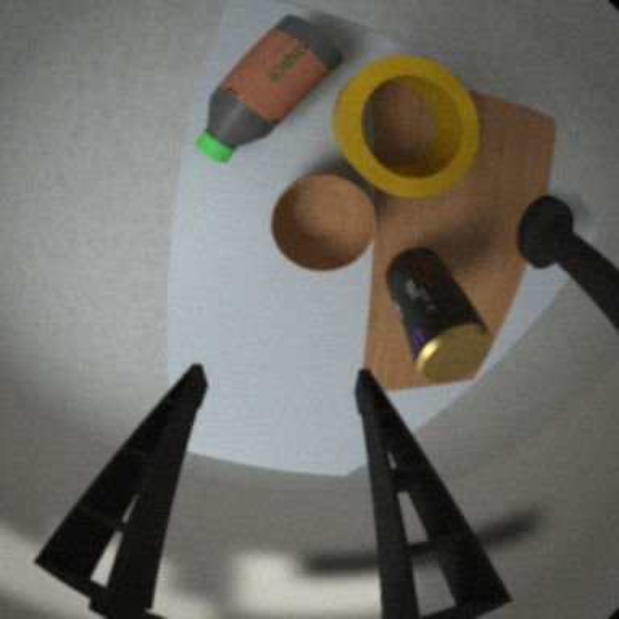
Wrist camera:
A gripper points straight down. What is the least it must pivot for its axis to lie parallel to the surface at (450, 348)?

About 89°.

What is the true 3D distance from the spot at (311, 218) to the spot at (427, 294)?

About 12 cm.

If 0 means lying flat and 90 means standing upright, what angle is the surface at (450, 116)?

About 90°.

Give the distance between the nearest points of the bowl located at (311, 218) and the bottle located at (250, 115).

About 4 cm.

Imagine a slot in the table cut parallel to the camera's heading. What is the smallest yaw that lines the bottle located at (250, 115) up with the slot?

About 44°.

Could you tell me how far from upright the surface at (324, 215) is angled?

About 90°.

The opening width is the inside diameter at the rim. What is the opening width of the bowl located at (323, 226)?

About 8 cm.

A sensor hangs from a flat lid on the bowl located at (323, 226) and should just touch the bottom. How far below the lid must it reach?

About 4 cm.

